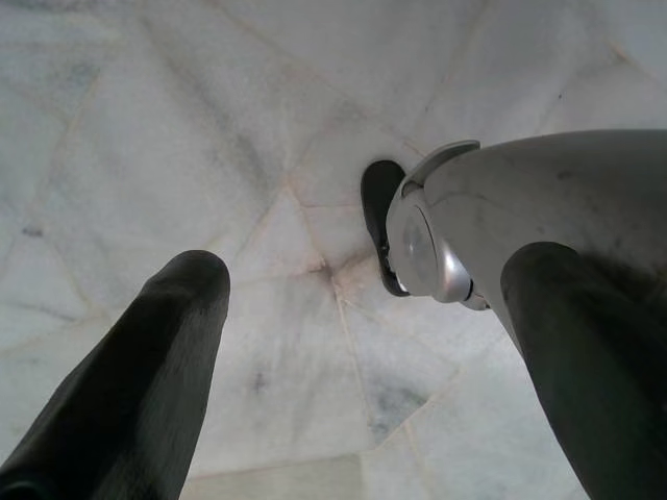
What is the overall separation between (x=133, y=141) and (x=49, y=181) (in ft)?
0.46

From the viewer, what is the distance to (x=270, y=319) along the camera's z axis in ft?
2.03

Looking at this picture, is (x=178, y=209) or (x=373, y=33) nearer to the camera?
(x=373, y=33)

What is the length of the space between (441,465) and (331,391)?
20.8 cm

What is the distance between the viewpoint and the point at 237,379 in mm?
641

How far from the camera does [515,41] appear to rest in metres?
0.53

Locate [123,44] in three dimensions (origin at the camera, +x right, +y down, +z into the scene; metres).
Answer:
(-0.279, -0.268, 0.550)

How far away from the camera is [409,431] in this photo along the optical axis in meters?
0.64

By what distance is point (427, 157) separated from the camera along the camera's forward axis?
26.0 centimetres

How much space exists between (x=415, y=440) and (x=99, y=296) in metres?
0.52

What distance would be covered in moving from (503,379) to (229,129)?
0.53 meters

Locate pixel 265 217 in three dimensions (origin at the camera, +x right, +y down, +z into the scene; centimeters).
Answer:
(-10.0, -4.5, 58.8)

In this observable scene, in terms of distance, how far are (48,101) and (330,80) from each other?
1.257 feet

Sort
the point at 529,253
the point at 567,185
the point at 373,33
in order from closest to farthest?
the point at 529,253 < the point at 567,185 < the point at 373,33

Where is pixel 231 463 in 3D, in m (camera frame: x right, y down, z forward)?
(-0.167, 0.338, 0.669)

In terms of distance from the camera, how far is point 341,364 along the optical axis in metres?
0.63

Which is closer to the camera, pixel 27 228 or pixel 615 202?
pixel 615 202

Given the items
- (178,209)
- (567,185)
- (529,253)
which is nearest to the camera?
(529,253)

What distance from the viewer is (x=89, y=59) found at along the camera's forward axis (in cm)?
55.6

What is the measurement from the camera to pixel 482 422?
637 mm

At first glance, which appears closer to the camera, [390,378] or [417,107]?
[417,107]

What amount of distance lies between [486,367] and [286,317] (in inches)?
11.83

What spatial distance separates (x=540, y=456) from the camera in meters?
0.65
